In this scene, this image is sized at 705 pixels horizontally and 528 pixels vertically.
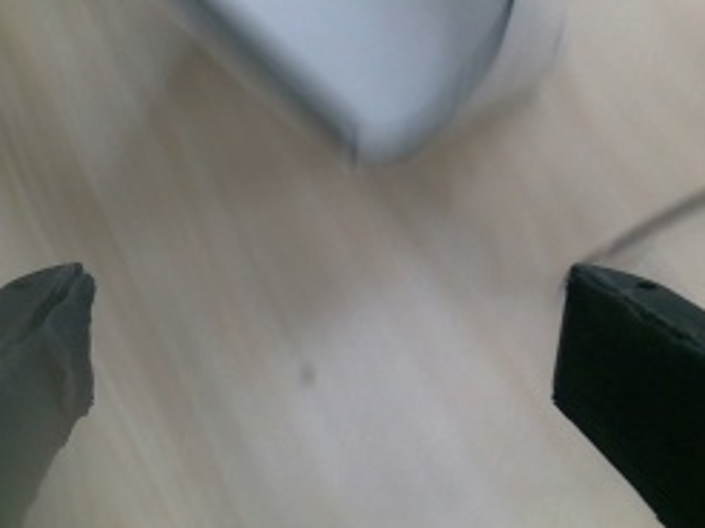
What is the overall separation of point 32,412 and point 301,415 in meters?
0.160

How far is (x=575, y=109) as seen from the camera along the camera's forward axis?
0.307 metres

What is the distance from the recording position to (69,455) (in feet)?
0.669

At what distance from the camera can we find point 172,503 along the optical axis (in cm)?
20.6

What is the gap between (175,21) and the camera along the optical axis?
0.915ft

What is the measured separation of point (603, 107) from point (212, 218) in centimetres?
19.5

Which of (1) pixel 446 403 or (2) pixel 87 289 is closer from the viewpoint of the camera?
(2) pixel 87 289

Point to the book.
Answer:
(352, 15)

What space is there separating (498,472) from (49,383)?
19.4 centimetres

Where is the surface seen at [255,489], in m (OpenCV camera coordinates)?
(-0.034, 0.079, 0.215)

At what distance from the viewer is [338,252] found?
0.254 m

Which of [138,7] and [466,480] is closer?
[466,480]

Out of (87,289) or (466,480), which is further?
(466,480)

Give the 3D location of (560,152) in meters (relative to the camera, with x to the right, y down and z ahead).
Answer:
(0.093, -0.051, 0.296)

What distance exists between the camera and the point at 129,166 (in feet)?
0.812

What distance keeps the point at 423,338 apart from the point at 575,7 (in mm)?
201

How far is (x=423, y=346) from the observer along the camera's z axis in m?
0.248

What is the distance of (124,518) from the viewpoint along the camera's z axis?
0.660 ft
